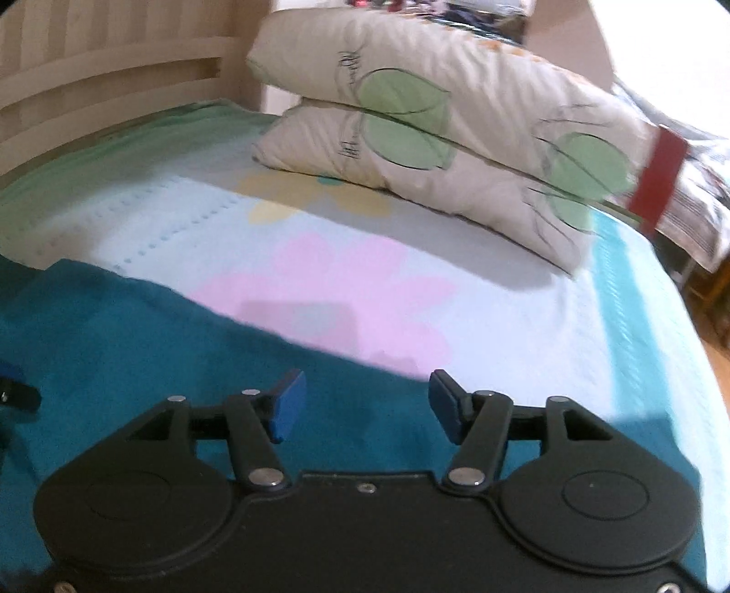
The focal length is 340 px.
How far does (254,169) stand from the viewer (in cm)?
55.7

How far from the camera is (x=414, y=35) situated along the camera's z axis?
37.8cm

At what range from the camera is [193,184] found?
487 mm

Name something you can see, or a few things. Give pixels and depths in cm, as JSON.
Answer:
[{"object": "bed", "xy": [525, 319], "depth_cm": 34.0}, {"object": "pillows", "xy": [456, 151], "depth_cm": 45.2}]

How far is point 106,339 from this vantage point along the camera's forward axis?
0.225 metres

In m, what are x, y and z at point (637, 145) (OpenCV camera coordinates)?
(0.353, -0.211, 0.313)

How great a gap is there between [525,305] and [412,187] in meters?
0.260

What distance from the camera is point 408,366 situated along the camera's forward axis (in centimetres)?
26.8

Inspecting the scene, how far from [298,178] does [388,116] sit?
185 mm

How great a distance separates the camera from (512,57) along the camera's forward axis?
358mm

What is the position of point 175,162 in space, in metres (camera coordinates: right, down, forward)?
(-0.396, -0.285, 0.560)

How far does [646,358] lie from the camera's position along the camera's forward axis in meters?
0.321

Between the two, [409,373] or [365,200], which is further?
[365,200]

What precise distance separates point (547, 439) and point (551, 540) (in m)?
0.033

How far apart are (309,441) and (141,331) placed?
17.5cm

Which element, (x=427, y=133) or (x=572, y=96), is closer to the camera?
(x=572, y=96)

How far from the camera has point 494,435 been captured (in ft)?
0.234
